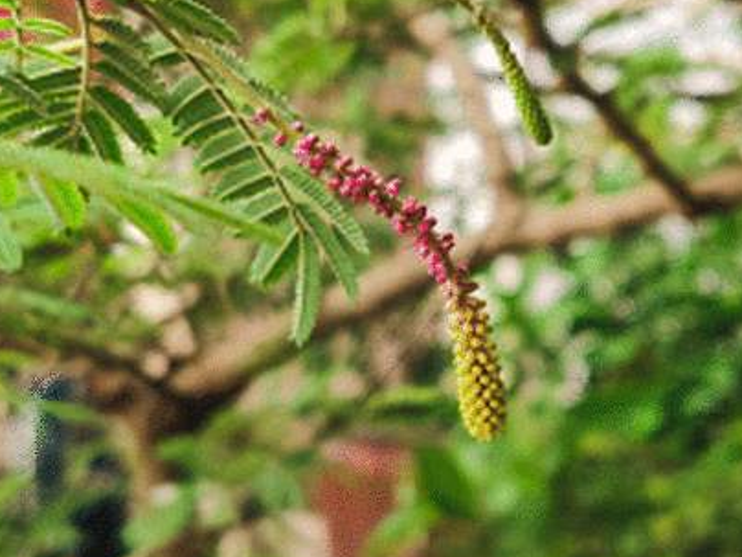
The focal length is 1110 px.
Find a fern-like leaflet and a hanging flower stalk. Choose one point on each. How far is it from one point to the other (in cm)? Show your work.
Fern-like leaflet: at (263, 182), depth ≈ 15.9 cm
Hanging flower stalk: at (439, 265), depth ≈ 13.9 cm
Difference across the image ≈ 2.7 cm
Depth difference = 15.9 − 13.9 = 2.0 cm
Distance = √(difference across the image² + depth difference²) = √(2.7² + 2.0²) = 3.4 cm
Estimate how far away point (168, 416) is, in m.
0.42
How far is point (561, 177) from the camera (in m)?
0.50
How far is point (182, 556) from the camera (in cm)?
43.6
